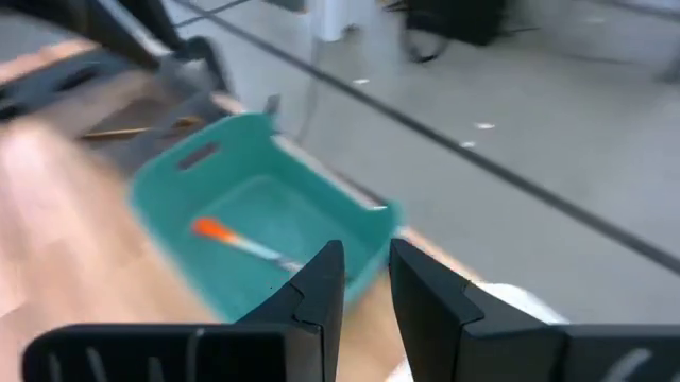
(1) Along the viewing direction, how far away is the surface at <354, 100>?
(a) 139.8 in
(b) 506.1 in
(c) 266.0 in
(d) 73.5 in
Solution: d
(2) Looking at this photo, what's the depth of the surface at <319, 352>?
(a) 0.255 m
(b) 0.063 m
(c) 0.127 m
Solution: b
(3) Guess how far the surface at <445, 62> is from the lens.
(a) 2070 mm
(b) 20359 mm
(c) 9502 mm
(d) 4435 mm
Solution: a
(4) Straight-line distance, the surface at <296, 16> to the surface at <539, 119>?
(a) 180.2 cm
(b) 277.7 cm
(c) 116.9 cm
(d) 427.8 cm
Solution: a
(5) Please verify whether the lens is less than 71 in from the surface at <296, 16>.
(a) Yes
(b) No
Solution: b
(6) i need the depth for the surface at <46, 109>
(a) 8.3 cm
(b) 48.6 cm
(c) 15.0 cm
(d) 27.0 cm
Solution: b
